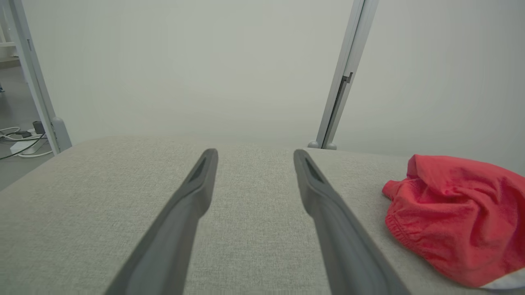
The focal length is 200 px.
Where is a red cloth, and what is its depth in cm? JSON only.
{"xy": [454, 220], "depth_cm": 19.9}
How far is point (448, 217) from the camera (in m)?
0.203
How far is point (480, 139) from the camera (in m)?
0.749
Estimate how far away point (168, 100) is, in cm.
69.2
